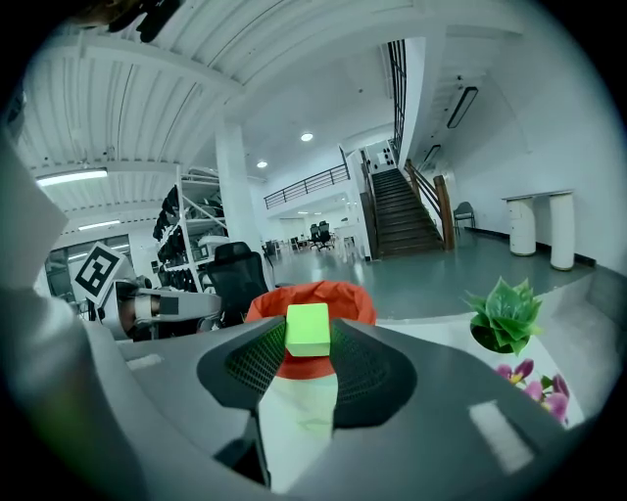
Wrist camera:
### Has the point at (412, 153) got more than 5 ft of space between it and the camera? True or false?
True.

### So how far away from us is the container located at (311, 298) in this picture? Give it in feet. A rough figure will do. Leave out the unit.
1

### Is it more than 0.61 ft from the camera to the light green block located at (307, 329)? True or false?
False.

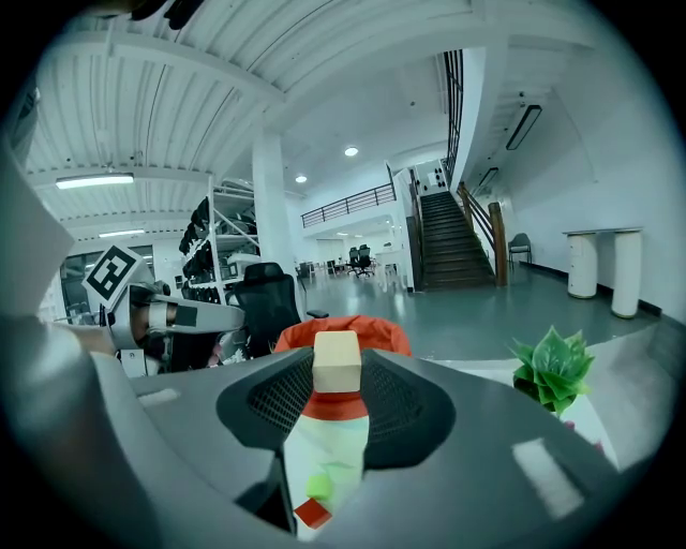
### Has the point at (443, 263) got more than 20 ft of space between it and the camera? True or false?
False.

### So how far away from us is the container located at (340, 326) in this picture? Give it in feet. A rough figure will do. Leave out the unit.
1

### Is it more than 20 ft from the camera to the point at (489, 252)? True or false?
False.

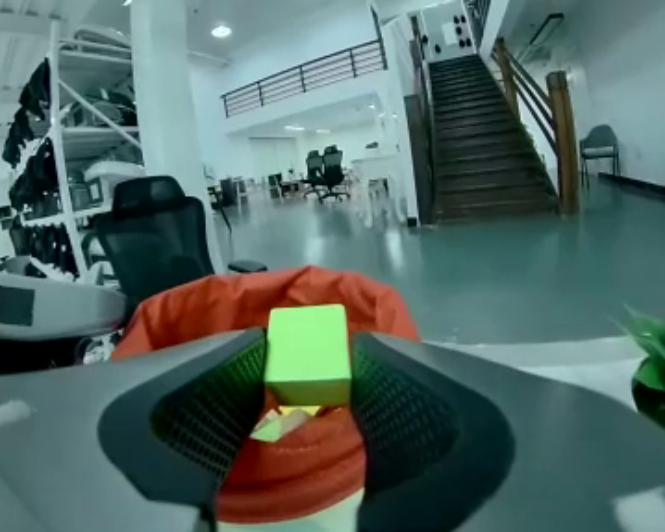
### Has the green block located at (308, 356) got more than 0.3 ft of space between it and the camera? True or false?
True.

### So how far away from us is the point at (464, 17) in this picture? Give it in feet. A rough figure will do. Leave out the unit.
12

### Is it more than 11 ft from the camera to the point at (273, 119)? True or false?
True.

